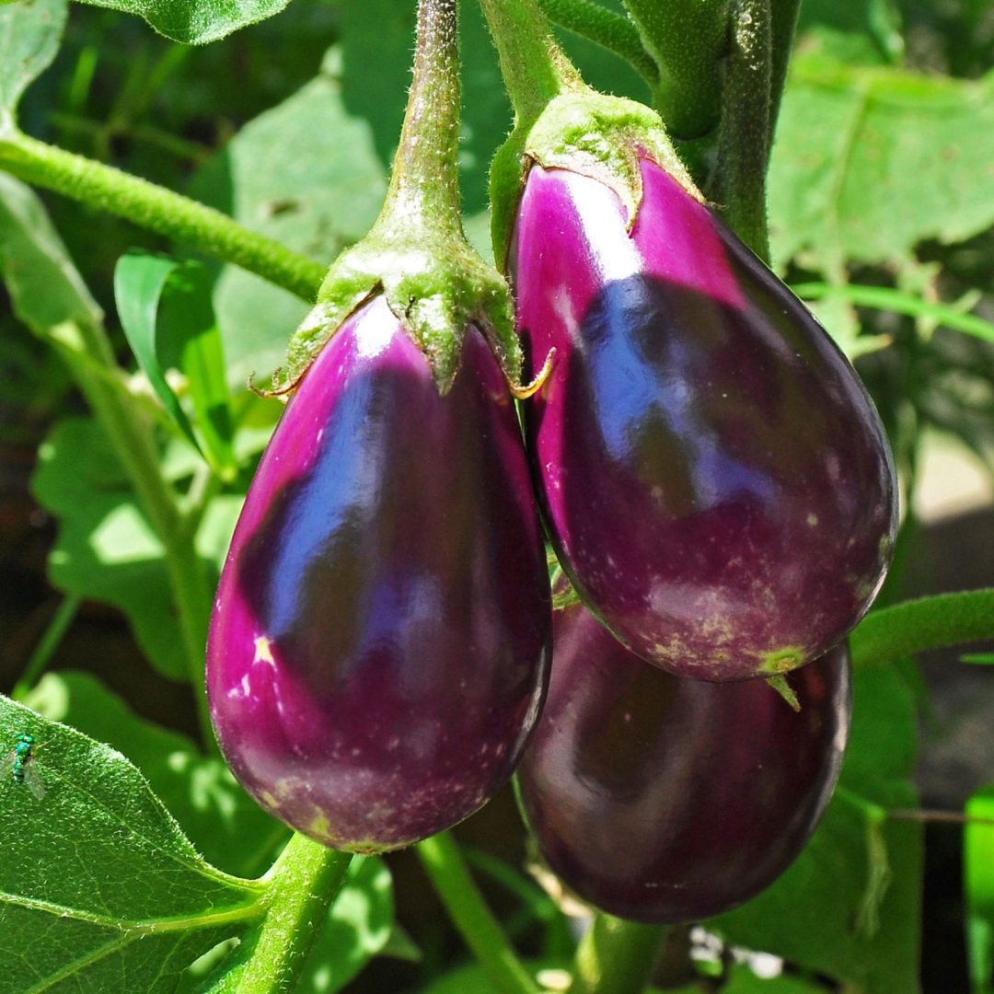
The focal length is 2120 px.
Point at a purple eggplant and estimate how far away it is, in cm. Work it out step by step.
Pixel: (383, 595)
Edge pixels: (355, 849), (383, 301)
Size in pixels = √((383 - 355)² + (849 - 301)²) = 549 px
Physical size ≈ 11.6 cm
Depth = focal length · physical size / size in pixels = 2120 · 11.6 / 549 = 44.8 cm
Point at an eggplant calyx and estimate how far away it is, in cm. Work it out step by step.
Pixel: (412, 296)
Edge pixels: (317, 296), (510, 298)
Size in pixels = √((510 - 317)² + (298 - 296)²) = 193 px
Physical size ≈ 4.3 cm
Depth = focal length · physical size / size in pixels = 2120 · 4.3 / 193 = 47.2 cm
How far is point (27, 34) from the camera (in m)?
0.68
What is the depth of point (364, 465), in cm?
44.6
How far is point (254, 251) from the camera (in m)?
0.60
